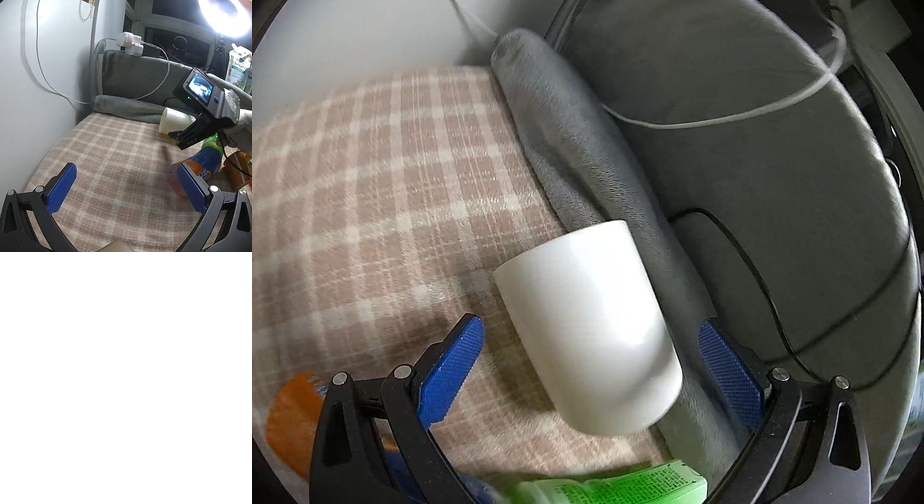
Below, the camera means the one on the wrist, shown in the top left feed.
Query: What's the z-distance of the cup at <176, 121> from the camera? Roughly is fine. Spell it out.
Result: two hundred eighty millimetres
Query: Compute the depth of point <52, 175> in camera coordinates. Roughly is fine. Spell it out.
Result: one hundred eighty-one millimetres
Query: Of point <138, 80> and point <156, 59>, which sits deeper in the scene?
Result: point <138, 80>
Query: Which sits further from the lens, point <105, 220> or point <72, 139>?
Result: point <72, 139>
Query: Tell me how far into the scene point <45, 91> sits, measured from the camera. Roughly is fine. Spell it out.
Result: two hundred twenty-seven millimetres
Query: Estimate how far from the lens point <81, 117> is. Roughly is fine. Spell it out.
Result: four hundred twenty millimetres
